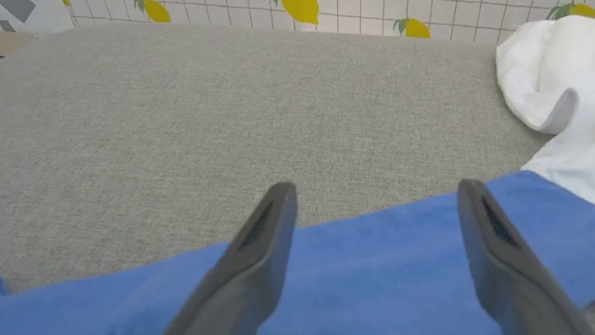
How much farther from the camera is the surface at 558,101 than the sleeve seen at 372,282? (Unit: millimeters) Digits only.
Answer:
65
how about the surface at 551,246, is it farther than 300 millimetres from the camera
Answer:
No.
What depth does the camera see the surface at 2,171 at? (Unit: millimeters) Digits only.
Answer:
267
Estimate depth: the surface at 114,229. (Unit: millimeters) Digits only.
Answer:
218
